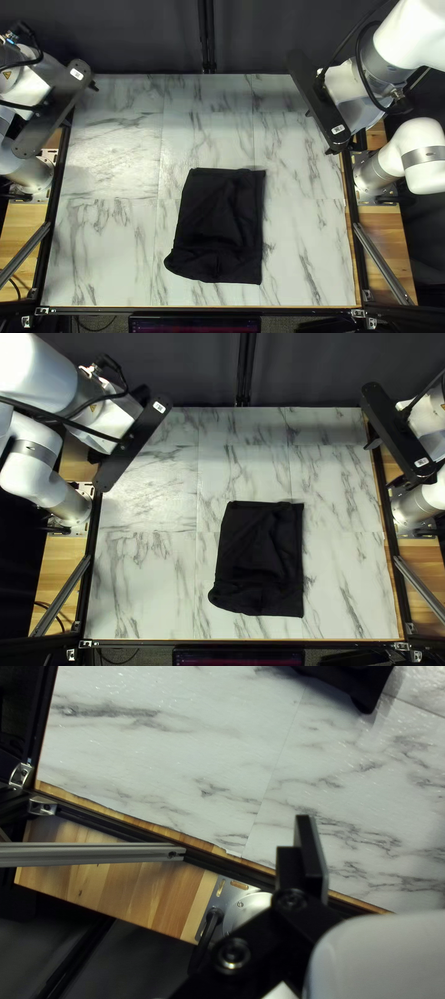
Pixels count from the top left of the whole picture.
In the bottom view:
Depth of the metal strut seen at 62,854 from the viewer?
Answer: The camera is 0.452 m from the metal strut seen at 62,854.
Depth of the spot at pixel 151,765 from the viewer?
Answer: The camera is 0.543 m from the spot at pixel 151,765.
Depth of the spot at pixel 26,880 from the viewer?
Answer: The camera is 0.634 m from the spot at pixel 26,880.
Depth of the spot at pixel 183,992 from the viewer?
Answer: The camera is 0.091 m from the spot at pixel 183,992.
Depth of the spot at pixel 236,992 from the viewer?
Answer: The camera is 0.092 m from the spot at pixel 236,992.
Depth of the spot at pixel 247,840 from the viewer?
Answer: The camera is 0.560 m from the spot at pixel 247,840.
